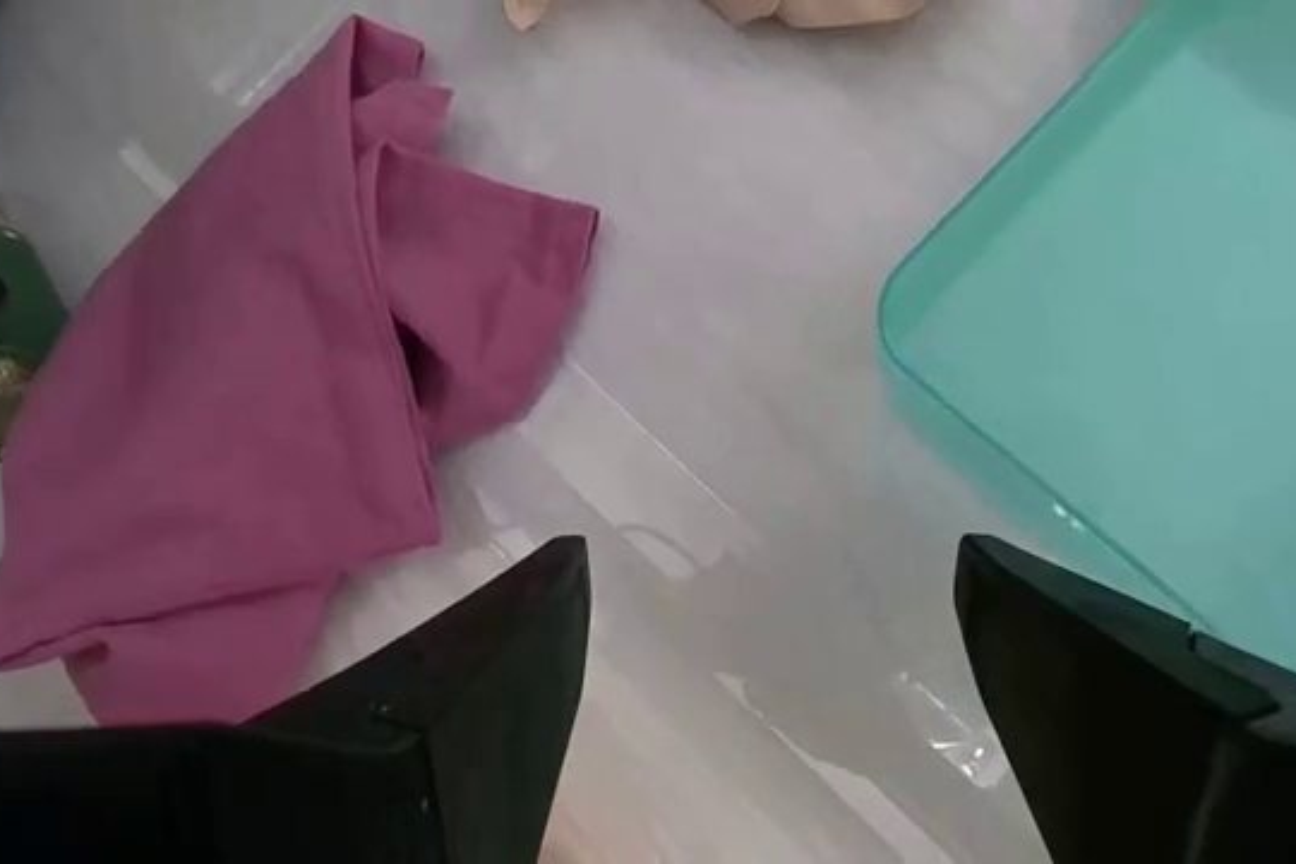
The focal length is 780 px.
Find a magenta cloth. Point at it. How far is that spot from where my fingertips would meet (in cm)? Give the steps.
Where the fingertips would meet: pixel (781, 570), depth ≈ 10.9 cm
Magenta cloth: pixel (318, 327), depth ≈ 25.5 cm
Ahead = object depth - fingertip depth = 25.5 - 10.9 = 14.6 cm
Right of the fingertips ≈ -13.7 cm
Down from the fingertips ≈ -5.4 cm
Straight-line distance = sqrt(ahead^2 + right^2 + down^2) = sqrt(14.6^2 + (-13.7)^2 + (-5.4)^2) = 20.7 cm
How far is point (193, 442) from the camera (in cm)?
24.8
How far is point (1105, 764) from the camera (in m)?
0.07
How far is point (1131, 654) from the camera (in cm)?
7.0
